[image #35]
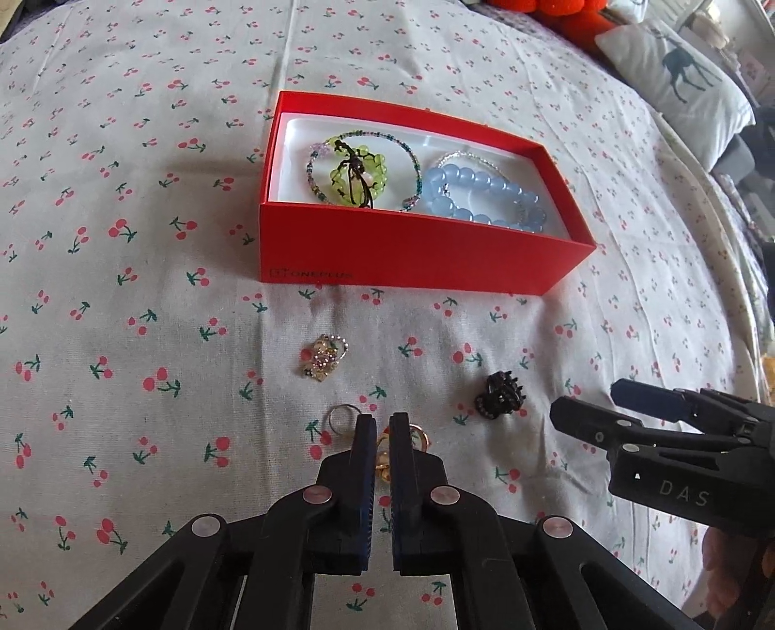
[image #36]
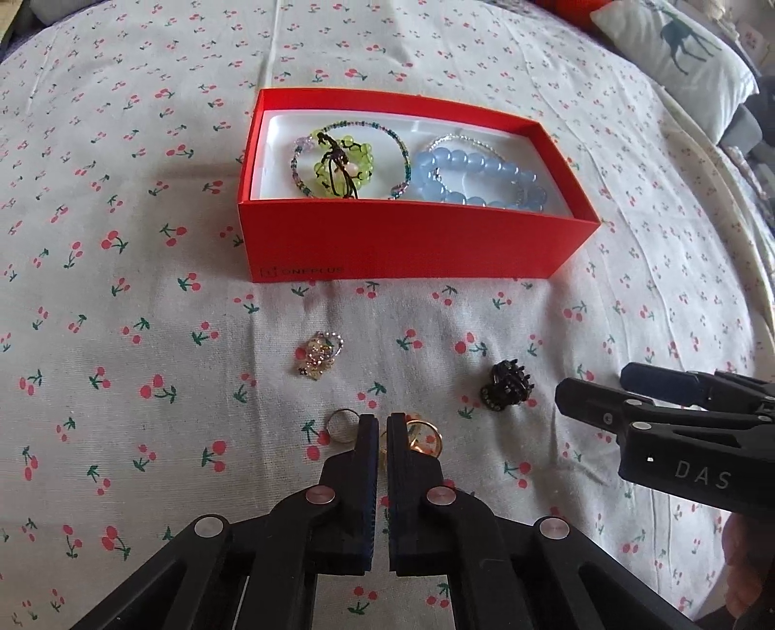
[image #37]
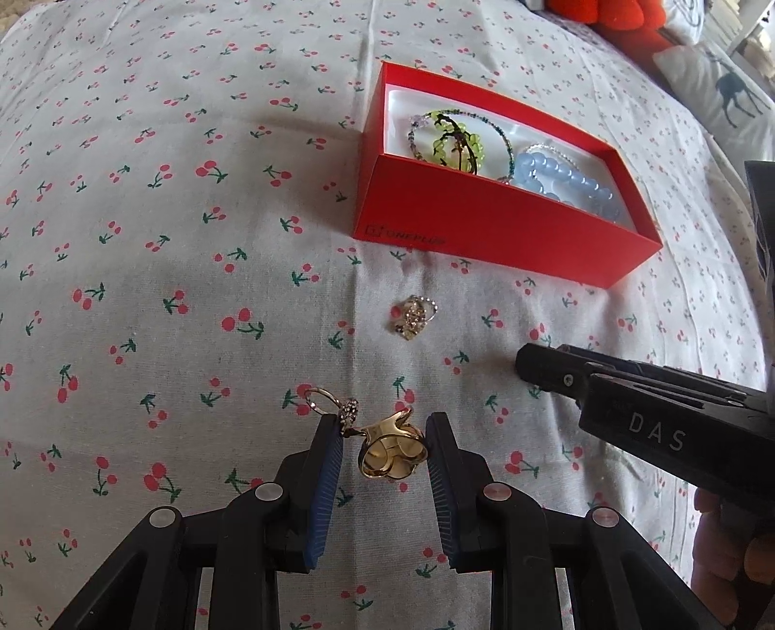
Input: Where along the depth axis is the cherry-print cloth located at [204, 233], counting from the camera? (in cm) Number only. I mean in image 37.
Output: 14.9
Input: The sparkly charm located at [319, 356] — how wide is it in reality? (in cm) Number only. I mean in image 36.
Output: 1.6
